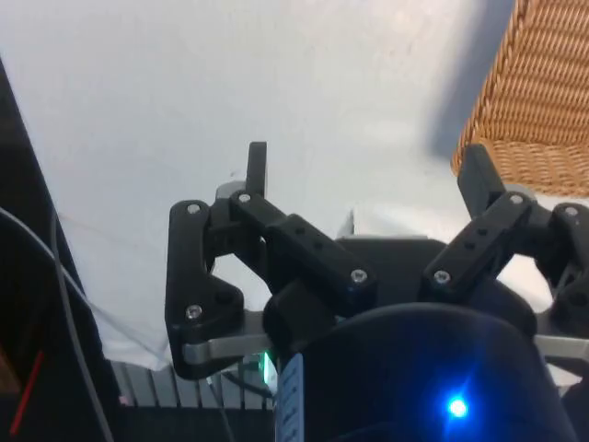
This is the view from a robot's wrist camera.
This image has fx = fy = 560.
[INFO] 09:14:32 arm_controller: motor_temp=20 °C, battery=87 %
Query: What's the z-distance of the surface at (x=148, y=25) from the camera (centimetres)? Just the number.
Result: 53.9
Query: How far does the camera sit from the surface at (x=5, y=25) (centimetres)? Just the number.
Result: 54.2
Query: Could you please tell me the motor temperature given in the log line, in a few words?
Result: It is 20 °C.
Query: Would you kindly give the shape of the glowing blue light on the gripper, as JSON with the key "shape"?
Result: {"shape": "round"}
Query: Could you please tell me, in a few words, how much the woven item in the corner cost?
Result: Sorry, the photo can't show its price.
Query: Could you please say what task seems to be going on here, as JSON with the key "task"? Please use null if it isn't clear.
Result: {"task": null}
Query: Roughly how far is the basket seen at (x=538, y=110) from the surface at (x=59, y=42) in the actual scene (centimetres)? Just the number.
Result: 48.9
